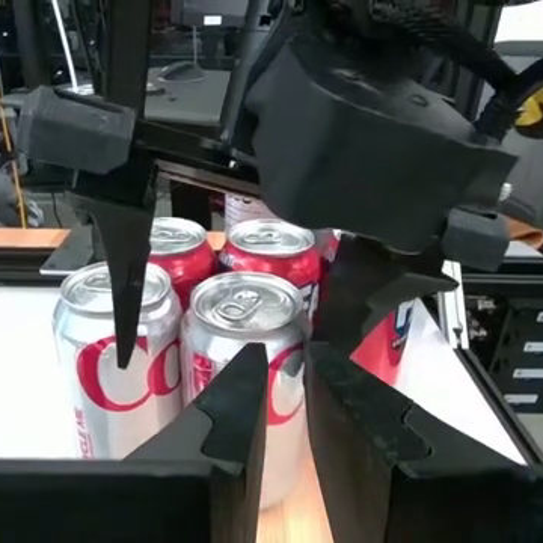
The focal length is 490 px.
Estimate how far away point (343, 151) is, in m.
0.109
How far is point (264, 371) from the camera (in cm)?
8.8
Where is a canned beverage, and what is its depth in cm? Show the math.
Position in the image: (127, 400)
Endpoints: (60, 361), (177, 359)
Size in pixels = √((177 − 60)² + (361 − 359)²) = 117 px
Physical size ≈ 5.7 cm
Distance = focal length × physical size ÷ size in pixels = 490 × 5.7 ÷ 117 = 23.9 cm
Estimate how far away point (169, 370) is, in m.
0.244
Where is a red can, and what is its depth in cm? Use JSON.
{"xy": [183, 255], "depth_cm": 28.5}
